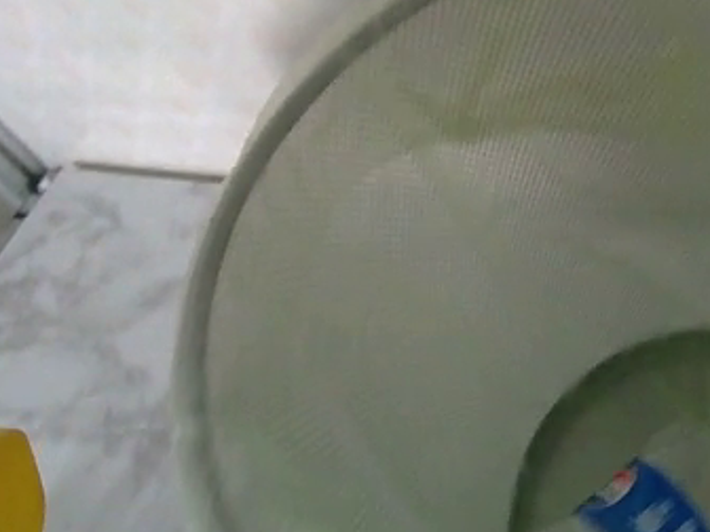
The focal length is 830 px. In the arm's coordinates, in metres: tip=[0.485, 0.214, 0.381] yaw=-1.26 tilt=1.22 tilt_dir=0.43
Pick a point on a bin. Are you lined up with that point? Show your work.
Bin: at (360, 277)
Where the gripper would land, going straight down: below the picture
Error right in the picture: about -0.079 m
Error up in the picture: about 0.138 m
Picture right, in the arm's axes = (cos(yaw), sin(yaw)) = (cos(-1.26), sin(-1.26)) = (0.306, -0.952)
Picture up, in the arm's axes = (-sin(yaw), cos(yaw)) = (0.952, 0.306)
Move = error right * picture right + error up * picture up = -0.079 * (0.306, -0.952) + 0.138 * (0.952, 0.306) = (0.107, 0.117) m
New position = tip + move = (0.485, 0.214) + (0.107, 0.117) = (0.592, 0.331) m
Length of the move = sqrt(0.107^2 + 0.117^2) = 0.159 m
Lined up (within 0.02 m)? 0.159 >= 0.02, so no
